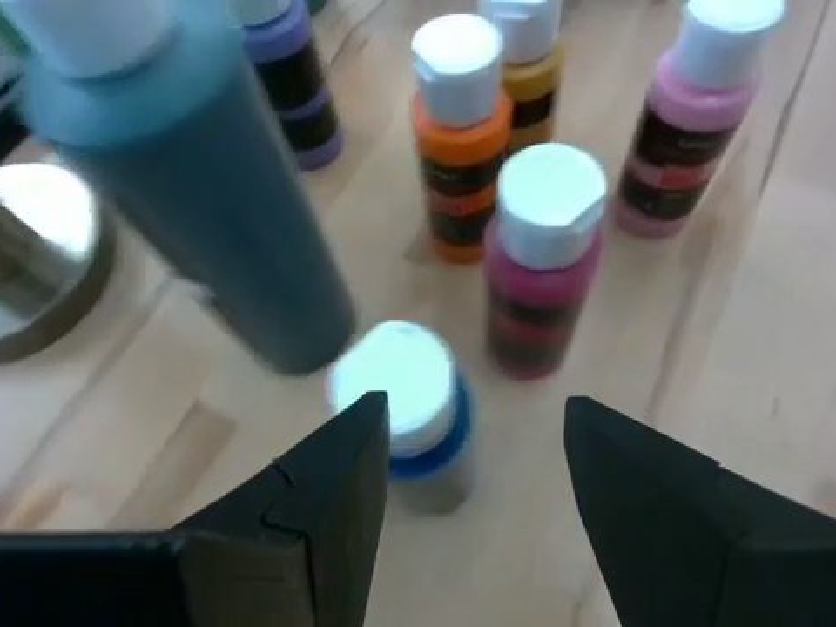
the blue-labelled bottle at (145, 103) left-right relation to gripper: Left
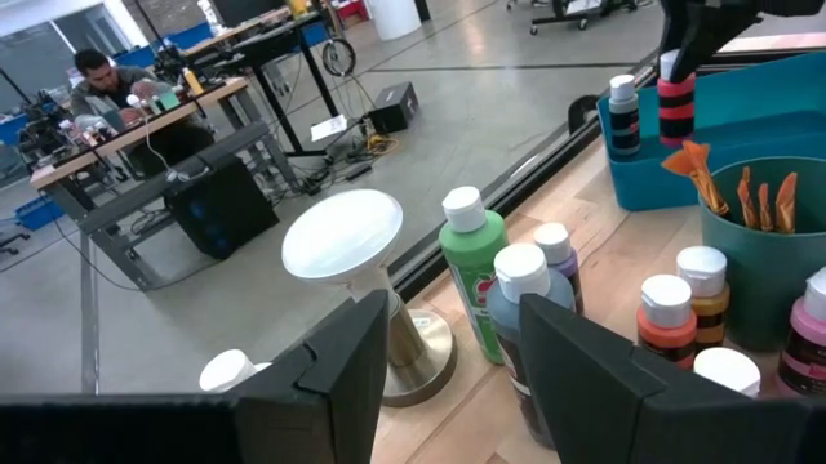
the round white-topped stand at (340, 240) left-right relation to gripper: Left
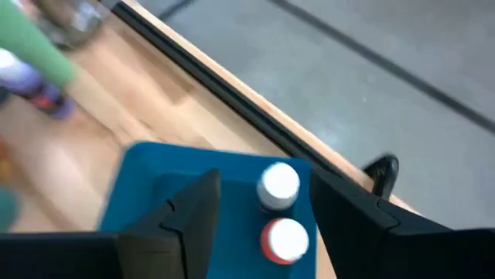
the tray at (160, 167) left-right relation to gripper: Left
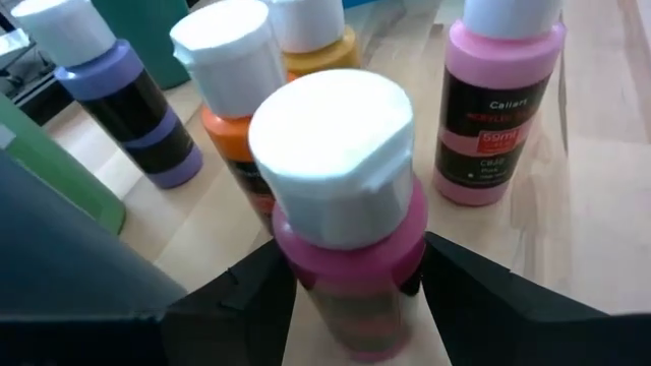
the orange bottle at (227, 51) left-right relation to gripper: Left
